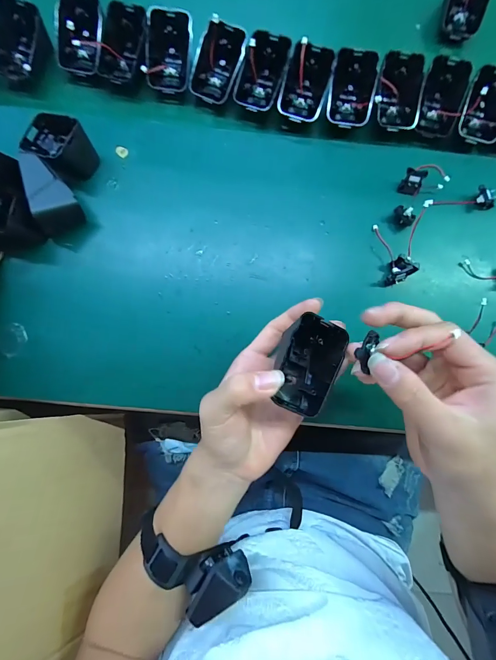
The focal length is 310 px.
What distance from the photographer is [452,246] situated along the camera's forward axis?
0.33m

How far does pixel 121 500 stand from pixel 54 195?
322mm

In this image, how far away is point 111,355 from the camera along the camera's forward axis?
0.32 m

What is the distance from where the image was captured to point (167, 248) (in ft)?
1.03

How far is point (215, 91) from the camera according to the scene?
0.34 m

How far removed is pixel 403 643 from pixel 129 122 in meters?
0.56

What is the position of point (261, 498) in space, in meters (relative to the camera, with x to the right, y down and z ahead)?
(0.016, 0.207, 0.379)

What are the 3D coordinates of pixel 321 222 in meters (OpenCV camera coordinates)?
(0.076, -0.113, 0.323)

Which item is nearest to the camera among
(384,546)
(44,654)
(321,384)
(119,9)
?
(321,384)

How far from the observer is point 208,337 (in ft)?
1.02

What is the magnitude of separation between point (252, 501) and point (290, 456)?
0.07m

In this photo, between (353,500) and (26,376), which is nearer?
(26,376)

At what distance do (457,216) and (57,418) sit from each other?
0.46m

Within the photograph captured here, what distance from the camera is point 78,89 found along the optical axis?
0.34 meters

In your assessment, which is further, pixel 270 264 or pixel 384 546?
pixel 384 546

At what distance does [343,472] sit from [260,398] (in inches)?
10.41

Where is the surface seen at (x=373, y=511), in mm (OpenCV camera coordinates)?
(159, 230, 391)

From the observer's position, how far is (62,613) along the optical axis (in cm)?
28.8

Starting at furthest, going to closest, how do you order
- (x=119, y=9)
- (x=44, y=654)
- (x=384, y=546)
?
1. (x=384, y=546)
2. (x=119, y=9)
3. (x=44, y=654)

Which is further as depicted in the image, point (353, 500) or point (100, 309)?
point (353, 500)

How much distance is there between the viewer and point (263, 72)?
32.9cm

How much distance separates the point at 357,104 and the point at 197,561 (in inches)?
18.88

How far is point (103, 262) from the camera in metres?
0.32
